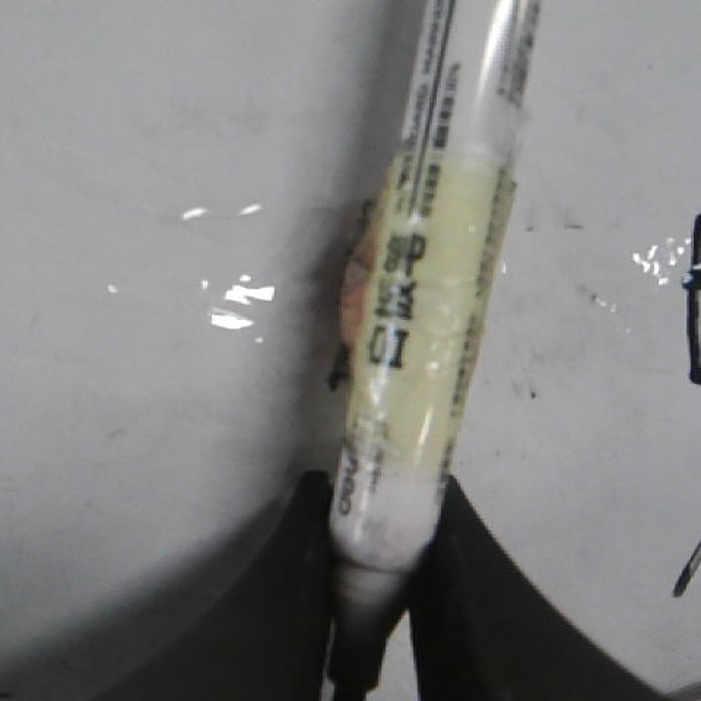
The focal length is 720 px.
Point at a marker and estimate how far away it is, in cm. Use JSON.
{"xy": [444, 203], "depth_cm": 9.0}
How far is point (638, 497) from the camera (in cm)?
14.7
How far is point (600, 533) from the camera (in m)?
0.143
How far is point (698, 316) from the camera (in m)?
0.149
